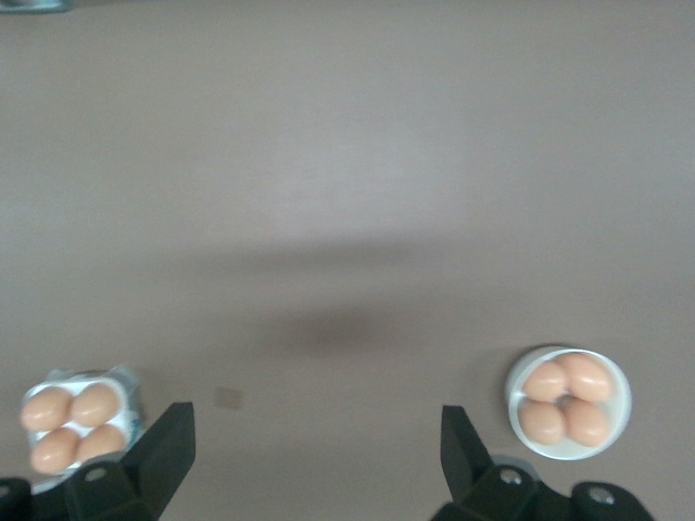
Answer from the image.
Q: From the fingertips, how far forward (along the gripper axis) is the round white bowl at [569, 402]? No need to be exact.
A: 27 cm
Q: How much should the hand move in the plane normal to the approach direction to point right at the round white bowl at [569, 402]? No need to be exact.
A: 25 cm right, then 12 cm down
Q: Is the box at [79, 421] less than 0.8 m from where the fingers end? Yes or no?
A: Yes
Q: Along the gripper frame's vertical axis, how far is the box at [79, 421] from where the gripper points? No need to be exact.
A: 13 cm down
